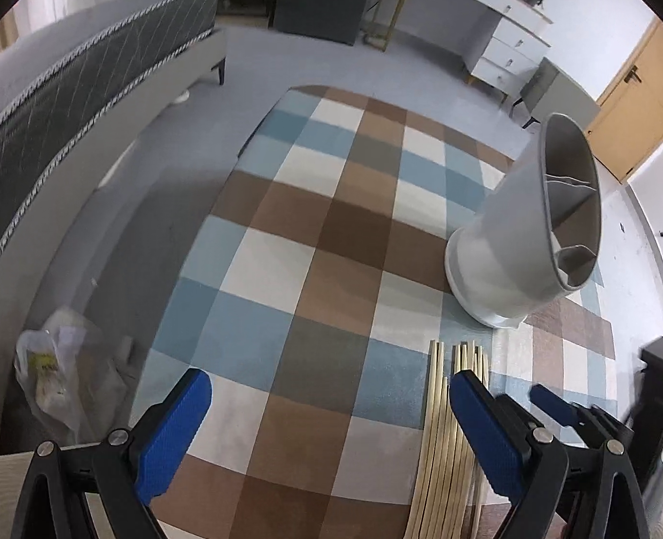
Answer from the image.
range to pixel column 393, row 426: 20.3 centimeters.
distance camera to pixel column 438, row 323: 25.2 centimeters.
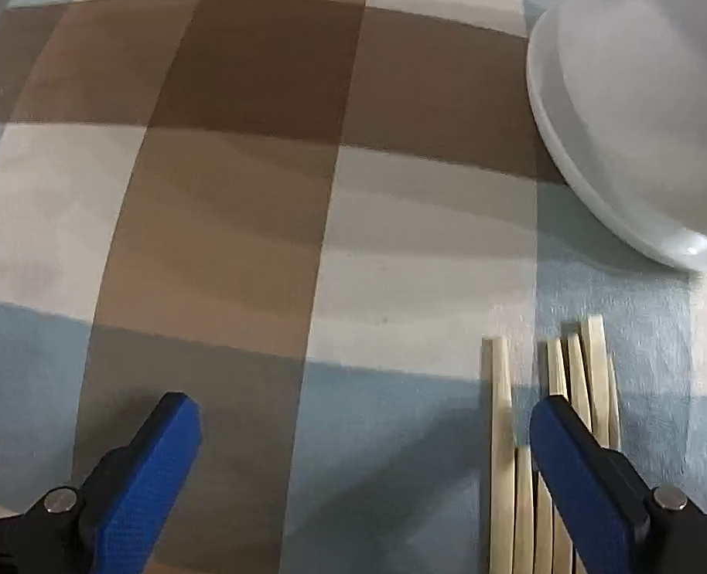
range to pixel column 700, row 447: 12.3 centimeters.
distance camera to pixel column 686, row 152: 8.8 centimeters.
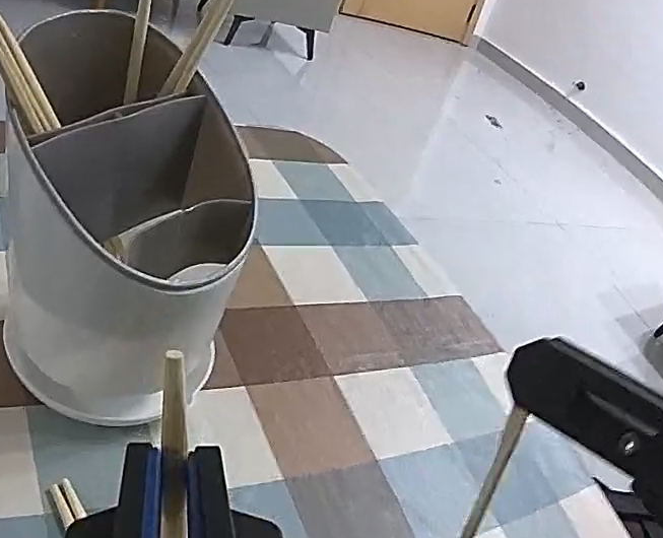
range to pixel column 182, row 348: 27.7 centimeters.
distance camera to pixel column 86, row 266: 22.5 centimeters.
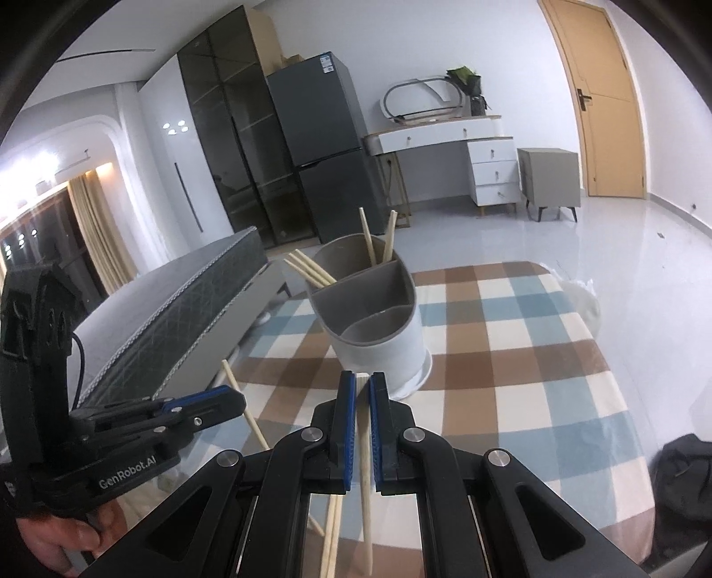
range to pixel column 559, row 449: 19.8 centimeters.
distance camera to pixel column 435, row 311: 44.8 centimeters.
